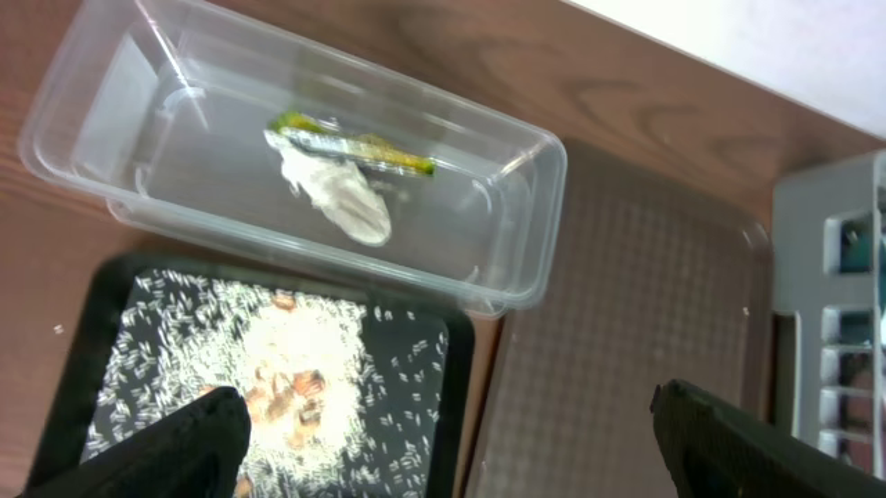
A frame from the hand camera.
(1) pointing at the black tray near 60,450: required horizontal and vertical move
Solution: left: 255 mm, down: 177 mm
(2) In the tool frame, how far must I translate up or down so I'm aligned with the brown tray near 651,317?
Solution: down: 189 mm
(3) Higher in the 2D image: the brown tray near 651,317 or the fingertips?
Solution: the brown tray near 651,317
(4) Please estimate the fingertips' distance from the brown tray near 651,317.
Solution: approx. 416 mm
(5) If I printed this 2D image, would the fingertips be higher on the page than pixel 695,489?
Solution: yes
